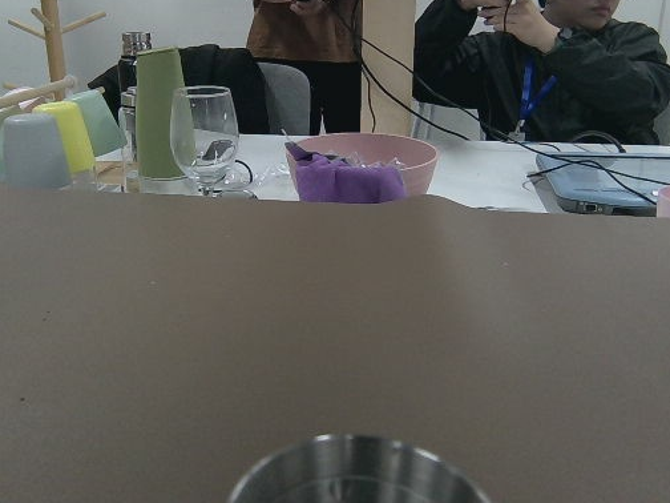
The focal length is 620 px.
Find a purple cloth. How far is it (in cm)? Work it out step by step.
Position in the image: (325, 180)
Endpoints: (296, 175), (402, 180)
Size in the image = √((402 - 296)² + (180 - 175)²) = 106 px
Real size ≈ 12.3 cm
Distance from the camera = focal length · real size / size in the image = 620 · 12.3 / 106 = 71.9 cm
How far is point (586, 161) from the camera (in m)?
0.89
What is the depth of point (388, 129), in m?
1.17
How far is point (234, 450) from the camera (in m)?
0.28
